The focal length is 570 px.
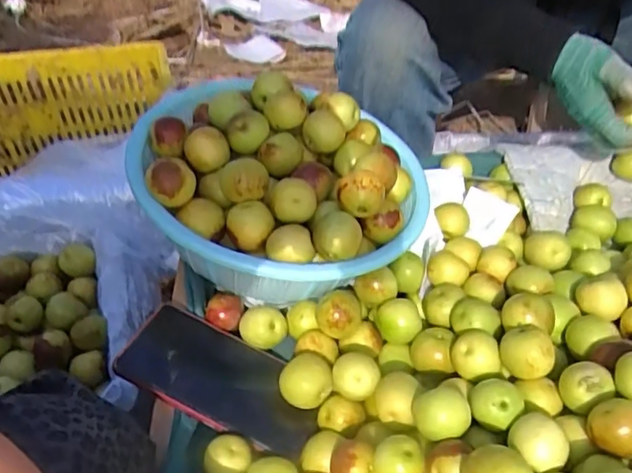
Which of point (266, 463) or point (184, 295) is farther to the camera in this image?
point (184, 295)

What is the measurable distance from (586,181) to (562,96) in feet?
0.36

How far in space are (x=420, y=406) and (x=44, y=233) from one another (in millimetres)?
530

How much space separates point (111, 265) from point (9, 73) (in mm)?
464

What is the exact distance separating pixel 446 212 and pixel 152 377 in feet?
0.99

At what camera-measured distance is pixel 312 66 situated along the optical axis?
1.47 m

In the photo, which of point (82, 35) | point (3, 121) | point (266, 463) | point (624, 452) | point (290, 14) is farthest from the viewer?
point (290, 14)

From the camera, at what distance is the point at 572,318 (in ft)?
1.47

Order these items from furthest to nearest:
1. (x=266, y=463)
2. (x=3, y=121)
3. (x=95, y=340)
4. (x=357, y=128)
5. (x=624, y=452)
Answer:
1. (x=3, y=121)
2. (x=95, y=340)
3. (x=357, y=128)
4. (x=266, y=463)
5. (x=624, y=452)

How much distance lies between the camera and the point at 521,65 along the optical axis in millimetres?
740

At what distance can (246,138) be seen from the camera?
19.63 inches

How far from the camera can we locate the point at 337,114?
0.55 meters

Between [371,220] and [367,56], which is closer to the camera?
[371,220]

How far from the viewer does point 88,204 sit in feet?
2.35

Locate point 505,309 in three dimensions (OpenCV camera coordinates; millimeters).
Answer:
(146, 56, 439)

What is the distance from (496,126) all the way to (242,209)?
1.04 m

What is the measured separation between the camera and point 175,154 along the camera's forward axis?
19.26 inches

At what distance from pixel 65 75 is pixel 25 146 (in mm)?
165

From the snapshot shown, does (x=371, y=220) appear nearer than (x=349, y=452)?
No

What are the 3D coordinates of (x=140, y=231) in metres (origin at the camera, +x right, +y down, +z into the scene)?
(-0.221, -0.007, 0.719)

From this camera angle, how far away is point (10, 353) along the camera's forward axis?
0.64 m

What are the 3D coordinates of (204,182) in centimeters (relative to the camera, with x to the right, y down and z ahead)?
(-9.7, -4.7, 49.6)

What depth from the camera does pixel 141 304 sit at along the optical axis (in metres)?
0.65
